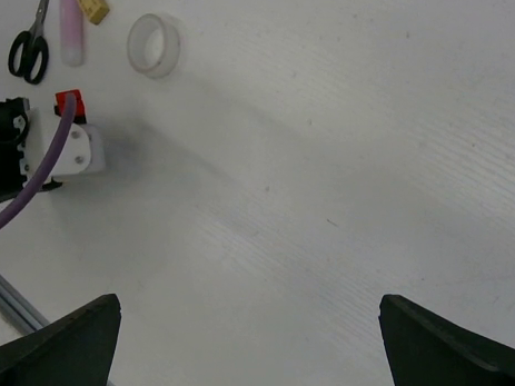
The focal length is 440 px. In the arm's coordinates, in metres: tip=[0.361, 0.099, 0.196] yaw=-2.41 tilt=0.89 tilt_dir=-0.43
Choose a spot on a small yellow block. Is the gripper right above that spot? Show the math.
Small yellow block: pixel (93, 6)
Going straight down, the gripper lands at: (370, 256)
Gap right in the picture ≈ -0.266 m
Gap up in the picture ≈ 0.241 m
Picture right, in the arm's axes = (cos(yaw), sin(yaw)) = (cos(-2.41), sin(-2.41)) = (-0.744, -0.668)
Picture up, in the arm's axes = (-sin(yaw), cos(yaw)) = (0.668, -0.744)
Move = gap right · picture right + gap up · picture up = -0.266 · (-0.744, -0.668) + 0.241 · (0.668, -0.744) = (0.359, -0.002) m
New position = tip + move = (0.361, 0.099) + (0.359, -0.002) = (0.720, 0.097) m
Length of the move = √(0.359² + (-0.002)²) = 0.359 m
Lined up (within 0.02 m)? 0.359 ≥ 0.02, so no
